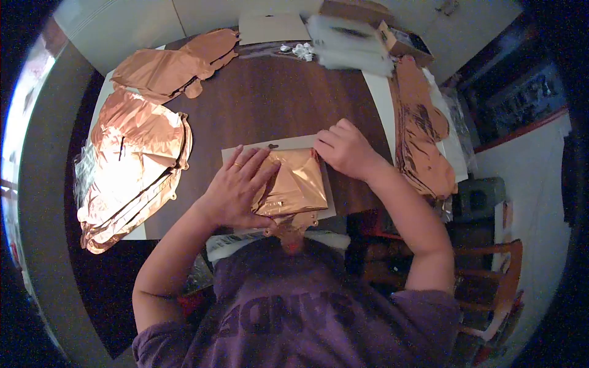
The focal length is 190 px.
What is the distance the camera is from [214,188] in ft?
0.952

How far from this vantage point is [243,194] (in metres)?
0.296

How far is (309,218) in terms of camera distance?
0.339 meters

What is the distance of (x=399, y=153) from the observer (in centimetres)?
38.7

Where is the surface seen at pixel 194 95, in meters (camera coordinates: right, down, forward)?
(-0.220, -0.192, 0.365)

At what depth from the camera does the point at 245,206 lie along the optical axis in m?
0.299

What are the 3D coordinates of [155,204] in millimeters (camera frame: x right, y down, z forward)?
(-276, 54, 312)

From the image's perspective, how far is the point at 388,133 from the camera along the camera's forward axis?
39.2cm

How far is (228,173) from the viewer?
307 mm

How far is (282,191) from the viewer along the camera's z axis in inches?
13.15

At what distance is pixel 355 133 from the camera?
0.989ft

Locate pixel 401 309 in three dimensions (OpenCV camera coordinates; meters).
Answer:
(0.180, 0.212, 0.208)
